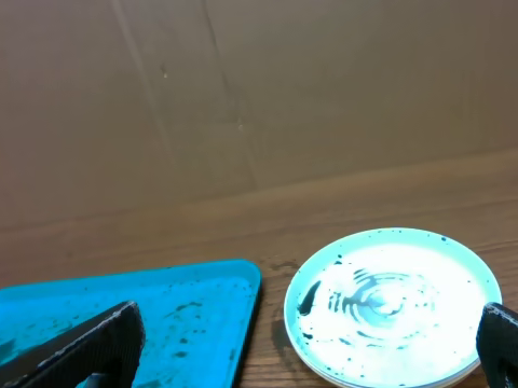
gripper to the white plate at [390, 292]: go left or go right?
right
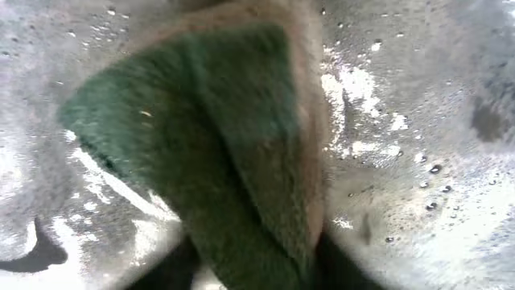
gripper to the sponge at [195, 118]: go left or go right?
left
